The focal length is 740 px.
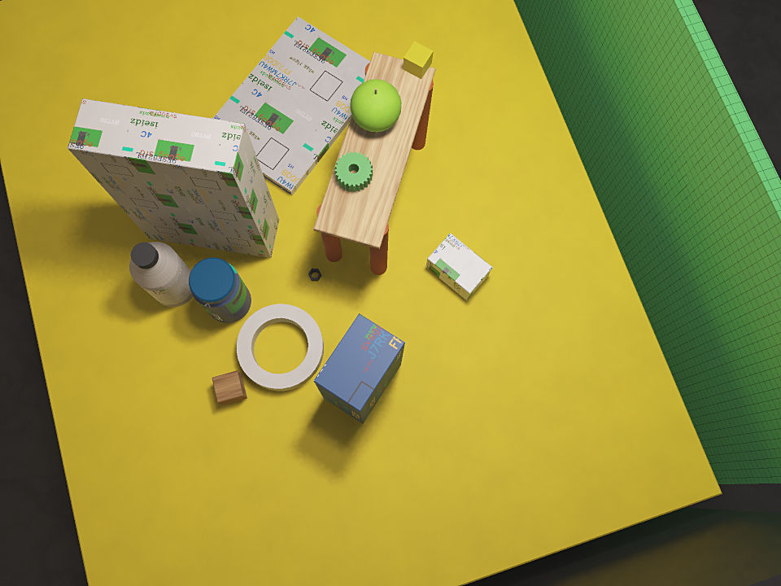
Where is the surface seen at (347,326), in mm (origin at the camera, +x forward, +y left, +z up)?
(1020, 59, -47)

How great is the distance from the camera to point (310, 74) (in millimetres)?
1099

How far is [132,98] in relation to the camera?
1.10 m

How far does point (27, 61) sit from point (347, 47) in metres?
0.48

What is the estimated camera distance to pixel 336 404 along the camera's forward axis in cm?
96.2

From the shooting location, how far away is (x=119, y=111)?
2.562ft

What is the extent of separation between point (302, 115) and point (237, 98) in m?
0.10

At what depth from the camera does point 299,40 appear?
111.4 cm

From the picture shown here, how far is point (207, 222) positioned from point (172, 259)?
0.06m

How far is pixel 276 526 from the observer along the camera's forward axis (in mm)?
951

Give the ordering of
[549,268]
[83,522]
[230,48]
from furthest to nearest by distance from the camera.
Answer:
[230,48], [549,268], [83,522]

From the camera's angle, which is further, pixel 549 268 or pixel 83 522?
pixel 549 268

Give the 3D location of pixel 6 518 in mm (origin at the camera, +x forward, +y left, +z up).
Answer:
(1520, 789, -462)

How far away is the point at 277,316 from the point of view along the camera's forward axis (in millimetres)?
997

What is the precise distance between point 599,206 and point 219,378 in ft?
1.92

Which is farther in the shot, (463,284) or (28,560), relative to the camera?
(28,560)

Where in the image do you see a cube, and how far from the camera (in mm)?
(417, 59), 910 mm

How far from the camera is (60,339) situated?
1009mm
